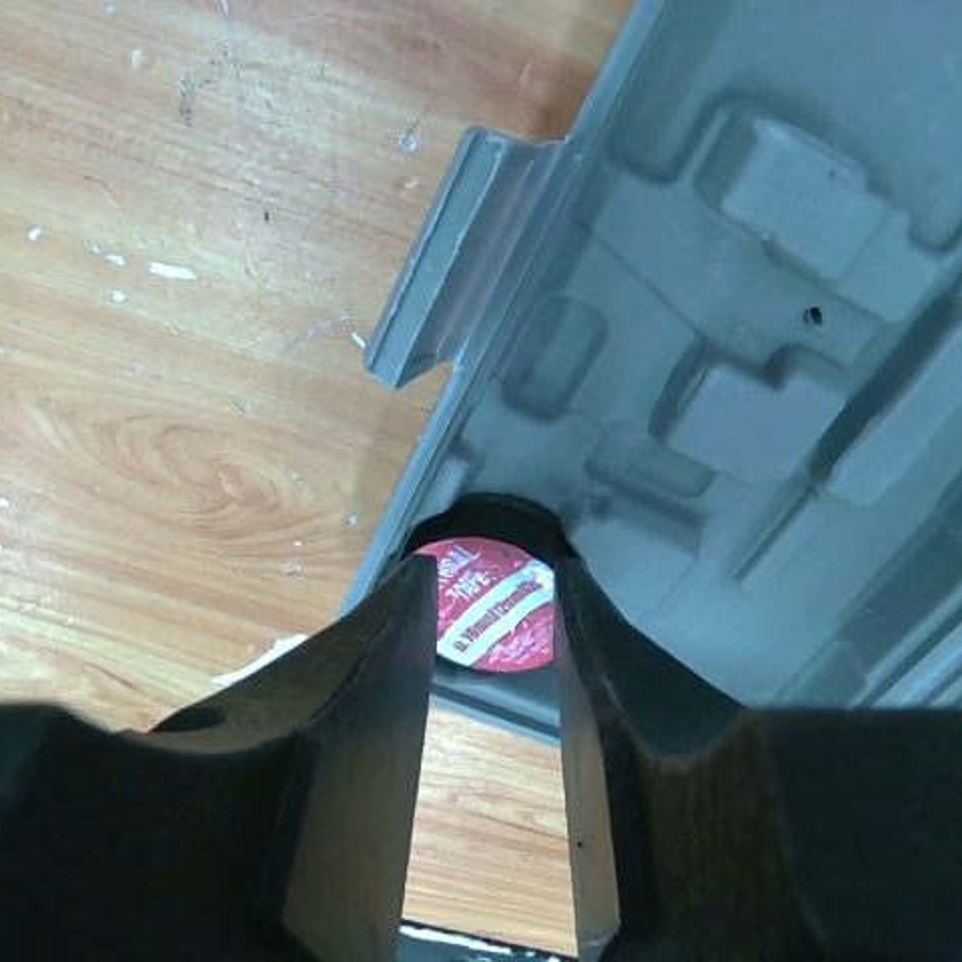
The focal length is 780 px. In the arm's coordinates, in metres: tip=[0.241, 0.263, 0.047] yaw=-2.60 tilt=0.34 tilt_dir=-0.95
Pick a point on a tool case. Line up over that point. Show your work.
Tool case: pixel (810, 329)
Going straight down, the gripper lands at: (495, 556)
Gap right in the image ~ 0.059 m
Gap up in the image ~ 0.043 m
Image right, in the arm's axes = (cos(yaw), sin(yaw)) = (cos(-2.60), sin(-2.60)) = (-0.857, -0.516)
Image up, in the arm's axes = (-sin(yaw), cos(yaw)) = (0.516, -0.857)
Move = gap right * image right + gap up * image up = 0.059 * (-0.857, -0.516) + 0.043 * (0.516, -0.857) = (-0.028, -0.067) m
New position = tip + move = (0.241, 0.263) + (-0.028, -0.067) = (0.213, 0.196) m
Length of the move = sqrt((-0.028)**2 + (-0.067)**2) = 0.073 m
Lined up before the move (within 0.02 m)? 0.073 >= 0.02, so no
